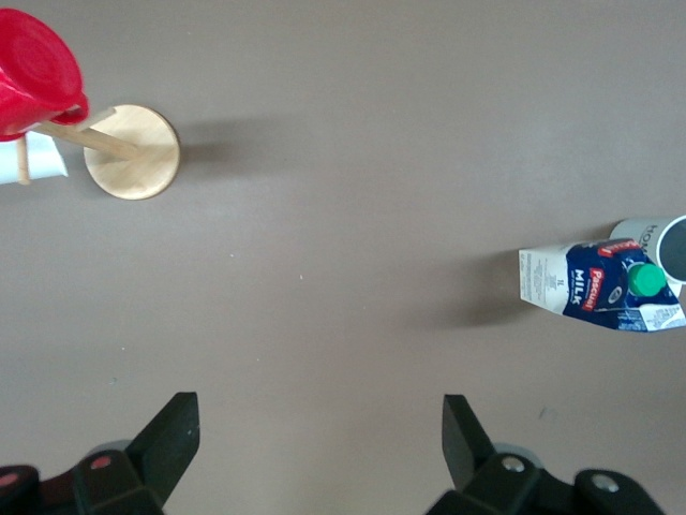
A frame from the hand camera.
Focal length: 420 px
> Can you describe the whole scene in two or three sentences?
A plain grey surface is seen from above, with two black gripper fingers reaching in from the bottom edge. At the upper left, a red mug and a pale item are by a wooden stand with a round top. On the right, a milk carton sits next to a white cylindrical container with a dark interior.
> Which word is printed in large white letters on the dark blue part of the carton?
Milk
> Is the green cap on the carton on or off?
The green cap is on the carton.
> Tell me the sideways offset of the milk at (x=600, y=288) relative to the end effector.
0.271 meters to the right
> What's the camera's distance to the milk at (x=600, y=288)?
~0.423 meters
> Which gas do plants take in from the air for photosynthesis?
Plants take in carbon dioxide for photosynthesis.
